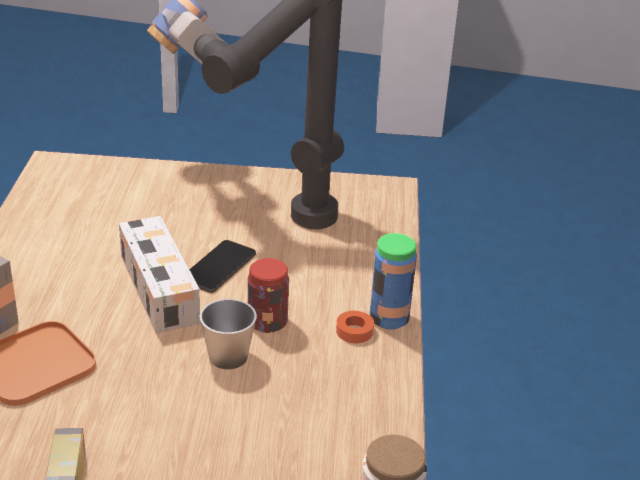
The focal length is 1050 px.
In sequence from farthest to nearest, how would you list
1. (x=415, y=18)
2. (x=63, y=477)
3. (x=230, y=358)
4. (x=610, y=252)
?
(x=415, y=18), (x=610, y=252), (x=230, y=358), (x=63, y=477)

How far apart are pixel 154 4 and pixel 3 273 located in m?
3.470

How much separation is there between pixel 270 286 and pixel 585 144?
9.103 feet

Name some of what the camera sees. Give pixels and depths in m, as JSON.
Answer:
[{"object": "box", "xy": [159, 274], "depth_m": 1.656}]

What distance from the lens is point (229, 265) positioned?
5.880 feet

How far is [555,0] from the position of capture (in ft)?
14.490

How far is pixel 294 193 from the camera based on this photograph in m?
2.015

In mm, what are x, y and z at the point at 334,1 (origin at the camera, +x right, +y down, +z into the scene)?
(23, -384, 1687)

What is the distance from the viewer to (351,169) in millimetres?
3857

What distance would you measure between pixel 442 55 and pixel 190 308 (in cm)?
248.5

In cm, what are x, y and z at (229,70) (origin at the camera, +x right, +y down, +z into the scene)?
(-14.6, -27.4, 169.5)

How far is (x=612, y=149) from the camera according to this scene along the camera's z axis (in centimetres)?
408.0

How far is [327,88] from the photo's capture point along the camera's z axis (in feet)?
5.817

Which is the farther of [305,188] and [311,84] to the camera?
[305,188]

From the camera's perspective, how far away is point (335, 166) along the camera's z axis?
3.870 meters

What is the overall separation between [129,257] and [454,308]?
1.625 metres

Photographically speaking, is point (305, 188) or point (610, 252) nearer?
point (305, 188)

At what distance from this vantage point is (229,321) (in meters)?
1.609
